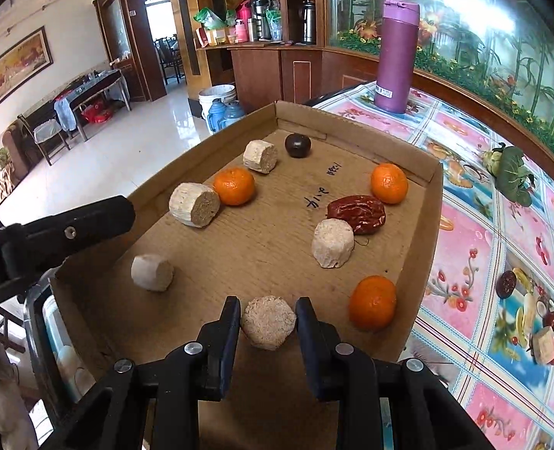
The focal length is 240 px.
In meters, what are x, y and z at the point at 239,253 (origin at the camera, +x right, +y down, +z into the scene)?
(-0.027, 0.020, 0.166)

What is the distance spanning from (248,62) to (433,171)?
1.49m

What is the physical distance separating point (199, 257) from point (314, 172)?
0.13 m

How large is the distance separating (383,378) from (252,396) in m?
0.08

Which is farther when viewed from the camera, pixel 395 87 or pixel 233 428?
pixel 395 87

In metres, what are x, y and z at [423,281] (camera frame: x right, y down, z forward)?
(0.083, 0.030, 0.112)

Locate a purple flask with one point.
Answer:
(397, 54)

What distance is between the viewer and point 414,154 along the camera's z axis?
0.658 feet

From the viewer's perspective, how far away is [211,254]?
0.547 feet

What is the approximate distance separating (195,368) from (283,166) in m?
0.20

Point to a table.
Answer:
(474, 222)

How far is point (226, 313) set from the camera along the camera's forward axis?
0.10 meters

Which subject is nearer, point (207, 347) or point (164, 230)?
point (207, 347)

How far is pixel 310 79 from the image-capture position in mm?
1223

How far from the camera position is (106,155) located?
6.056 feet

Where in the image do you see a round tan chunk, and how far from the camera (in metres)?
(268, 326), 0.104 metres

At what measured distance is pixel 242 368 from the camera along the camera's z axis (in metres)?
0.12

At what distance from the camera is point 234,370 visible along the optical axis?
0.377 feet

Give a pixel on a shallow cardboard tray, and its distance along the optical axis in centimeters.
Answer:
[429,245], 13.2 centimeters

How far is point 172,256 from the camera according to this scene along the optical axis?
16.7 cm

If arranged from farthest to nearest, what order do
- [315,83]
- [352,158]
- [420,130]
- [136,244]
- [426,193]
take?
[315,83] > [420,130] > [352,158] > [426,193] > [136,244]
